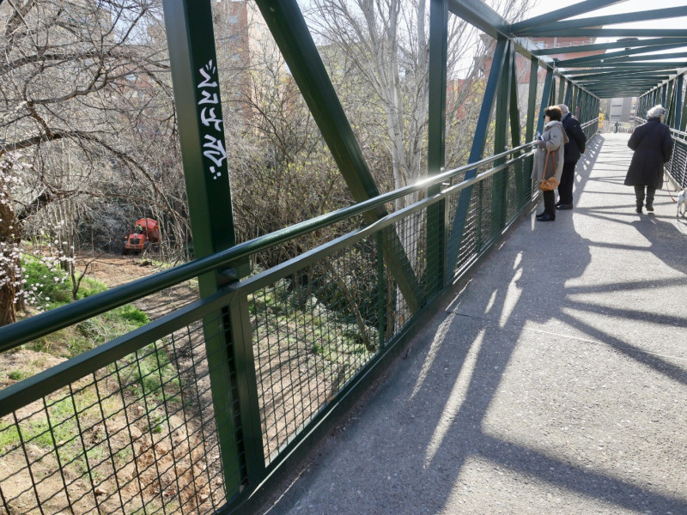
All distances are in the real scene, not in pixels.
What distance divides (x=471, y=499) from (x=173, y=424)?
497 centimetres

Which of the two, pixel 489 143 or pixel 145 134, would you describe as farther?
pixel 489 143

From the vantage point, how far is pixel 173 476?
5098 millimetres

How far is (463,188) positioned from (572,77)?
1334cm

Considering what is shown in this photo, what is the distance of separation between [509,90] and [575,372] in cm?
453

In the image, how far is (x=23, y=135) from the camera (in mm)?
6254

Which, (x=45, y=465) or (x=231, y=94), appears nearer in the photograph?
(x=45, y=465)

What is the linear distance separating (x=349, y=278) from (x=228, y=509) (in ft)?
7.73

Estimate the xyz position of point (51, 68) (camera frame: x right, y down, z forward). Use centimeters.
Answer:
(-342, -222, 575)

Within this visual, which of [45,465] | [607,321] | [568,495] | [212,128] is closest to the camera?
[212,128]

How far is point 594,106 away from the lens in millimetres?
32406

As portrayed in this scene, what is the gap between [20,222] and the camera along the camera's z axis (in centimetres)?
709

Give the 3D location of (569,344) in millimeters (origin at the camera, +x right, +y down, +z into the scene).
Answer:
(1669, 643, 3621)

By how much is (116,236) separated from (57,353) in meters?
7.91

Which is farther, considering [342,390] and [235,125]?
[235,125]

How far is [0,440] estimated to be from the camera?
180 inches

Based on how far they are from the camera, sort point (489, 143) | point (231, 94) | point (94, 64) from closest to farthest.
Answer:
point (94, 64) → point (231, 94) → point (489, 143)

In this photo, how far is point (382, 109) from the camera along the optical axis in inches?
376

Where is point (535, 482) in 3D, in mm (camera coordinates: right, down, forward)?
(902, 1059, 2307)

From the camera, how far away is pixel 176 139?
737 centimetres

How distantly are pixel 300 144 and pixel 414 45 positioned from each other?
2.84 m

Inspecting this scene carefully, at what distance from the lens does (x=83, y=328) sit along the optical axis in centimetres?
869

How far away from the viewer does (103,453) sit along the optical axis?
514cm
